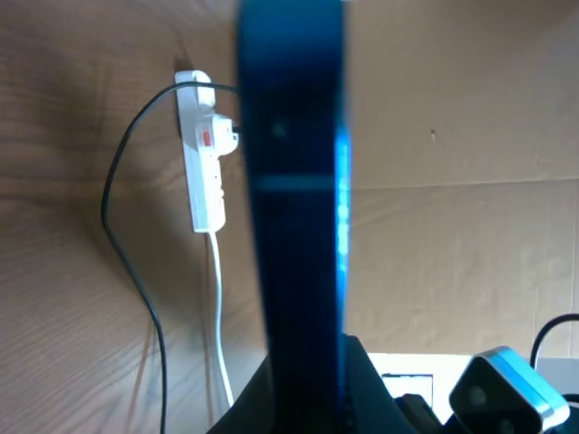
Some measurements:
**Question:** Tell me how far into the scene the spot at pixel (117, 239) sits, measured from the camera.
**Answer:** About 0.386 m.

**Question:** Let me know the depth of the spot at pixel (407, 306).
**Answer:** About 0.930 m.

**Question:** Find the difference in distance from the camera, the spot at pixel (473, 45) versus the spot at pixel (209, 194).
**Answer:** About 0.262 m.

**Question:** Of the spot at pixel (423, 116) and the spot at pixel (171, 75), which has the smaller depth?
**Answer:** The spot at pixel (171, 75).

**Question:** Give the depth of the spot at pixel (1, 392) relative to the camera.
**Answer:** About 0.270 m.

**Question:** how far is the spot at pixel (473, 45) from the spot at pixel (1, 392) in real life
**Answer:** About 0.914 m.

